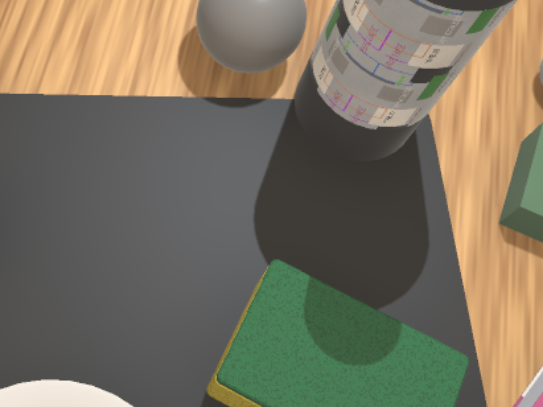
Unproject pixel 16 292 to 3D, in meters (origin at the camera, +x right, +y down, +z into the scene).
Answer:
(-0.138, 0.049, 0.418)

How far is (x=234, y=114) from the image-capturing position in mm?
490

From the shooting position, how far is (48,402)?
15.25 inches

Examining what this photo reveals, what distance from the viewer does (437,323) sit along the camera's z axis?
1.521ft

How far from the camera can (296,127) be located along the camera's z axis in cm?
49.5

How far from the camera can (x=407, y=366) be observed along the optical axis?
1.333 ft

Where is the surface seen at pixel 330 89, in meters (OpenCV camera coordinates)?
(0.032, -0.064, 0.447)

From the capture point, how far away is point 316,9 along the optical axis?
1.761ft

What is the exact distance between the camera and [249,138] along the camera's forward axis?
48.5 cm

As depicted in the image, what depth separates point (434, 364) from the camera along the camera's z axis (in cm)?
41.0

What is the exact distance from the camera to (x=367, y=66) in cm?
41.2
